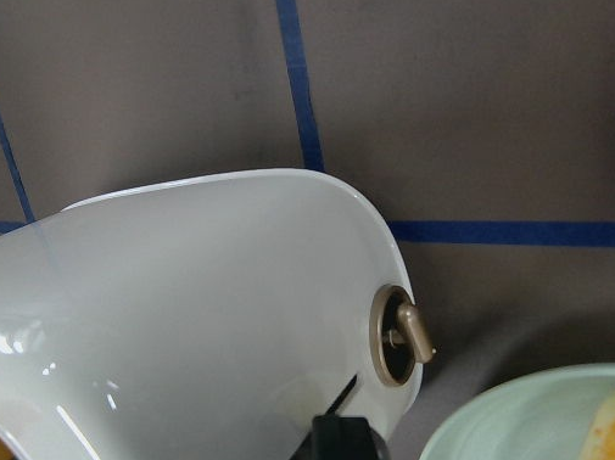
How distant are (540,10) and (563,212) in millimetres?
72

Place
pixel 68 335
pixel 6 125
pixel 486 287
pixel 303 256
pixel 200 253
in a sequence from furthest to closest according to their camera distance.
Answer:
pixel 6 125 → pixel 486 287 → pixel 303 256 → pixel 200 253 → pixel 68 335

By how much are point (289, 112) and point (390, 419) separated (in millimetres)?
140

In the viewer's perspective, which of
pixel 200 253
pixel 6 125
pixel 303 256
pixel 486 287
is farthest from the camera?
pixel 6 125

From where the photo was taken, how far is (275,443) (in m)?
0.16

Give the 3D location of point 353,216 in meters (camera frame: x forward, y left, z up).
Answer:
(0.229, -0.019, 0.006)

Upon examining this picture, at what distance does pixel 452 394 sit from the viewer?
0.27 m

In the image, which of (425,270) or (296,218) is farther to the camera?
(425,270)

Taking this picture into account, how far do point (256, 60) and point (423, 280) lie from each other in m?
0.12

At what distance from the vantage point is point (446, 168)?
0.758 feet

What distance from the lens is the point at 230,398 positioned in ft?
0.50

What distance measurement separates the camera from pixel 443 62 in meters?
0.22

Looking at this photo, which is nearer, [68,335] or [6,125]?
[68,335]

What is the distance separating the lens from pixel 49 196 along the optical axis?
382 mm

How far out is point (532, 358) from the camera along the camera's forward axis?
0.24 metres

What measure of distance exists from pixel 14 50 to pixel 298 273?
0.879 feet

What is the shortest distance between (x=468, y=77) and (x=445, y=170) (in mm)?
37

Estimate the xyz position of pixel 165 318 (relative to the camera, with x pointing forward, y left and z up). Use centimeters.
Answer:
(15.1, 3.8, -2.4)

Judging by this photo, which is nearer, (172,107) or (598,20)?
(598,20)

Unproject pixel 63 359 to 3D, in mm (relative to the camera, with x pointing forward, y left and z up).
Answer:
(134, 58, -31)

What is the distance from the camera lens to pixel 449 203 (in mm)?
235

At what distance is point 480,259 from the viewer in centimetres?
23.7

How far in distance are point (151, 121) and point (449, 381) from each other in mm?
204
